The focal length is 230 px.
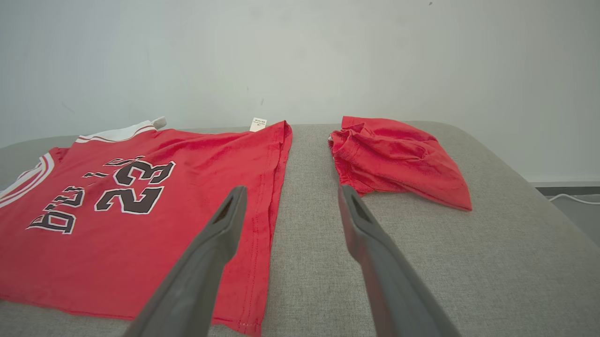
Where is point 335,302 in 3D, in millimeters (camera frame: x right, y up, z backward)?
(31, -111, -188)

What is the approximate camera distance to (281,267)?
21.0 centimetres

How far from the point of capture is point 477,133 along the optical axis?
0.614 meters

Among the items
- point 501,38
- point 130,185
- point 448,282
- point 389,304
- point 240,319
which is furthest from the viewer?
point 501,38

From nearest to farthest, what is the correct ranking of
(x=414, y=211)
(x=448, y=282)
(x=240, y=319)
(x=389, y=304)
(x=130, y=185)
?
(x=389, y=304), (x=240, y=319), (x=448, y=282), (x=414, y=211), (x=130, y=185)

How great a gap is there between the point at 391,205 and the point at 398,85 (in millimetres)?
406

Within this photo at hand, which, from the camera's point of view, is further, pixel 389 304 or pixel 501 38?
pixel 501 38

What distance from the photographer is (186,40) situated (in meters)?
0.517

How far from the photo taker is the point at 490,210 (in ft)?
0.853

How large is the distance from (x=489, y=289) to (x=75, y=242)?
1.314ft

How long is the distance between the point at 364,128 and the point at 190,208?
0.218 metres

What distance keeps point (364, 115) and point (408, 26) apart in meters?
0.214

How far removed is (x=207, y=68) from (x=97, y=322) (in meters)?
0.522

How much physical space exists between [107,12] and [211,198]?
1.772 ft

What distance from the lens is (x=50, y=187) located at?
0.304 meters

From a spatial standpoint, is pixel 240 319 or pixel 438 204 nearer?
pixel 240 319

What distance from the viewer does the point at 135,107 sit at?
0.611 m

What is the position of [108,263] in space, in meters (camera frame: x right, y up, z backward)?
(-0.182, -0.093, -0.214)

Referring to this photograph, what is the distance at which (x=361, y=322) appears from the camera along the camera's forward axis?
17.7 centimetres

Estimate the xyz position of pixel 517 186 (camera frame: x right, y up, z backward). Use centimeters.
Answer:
(29.3, -2.6, -29.8)

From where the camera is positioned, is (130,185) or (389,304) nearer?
(389,304)

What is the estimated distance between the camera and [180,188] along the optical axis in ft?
0.925

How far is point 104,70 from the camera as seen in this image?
55.8 centimetres
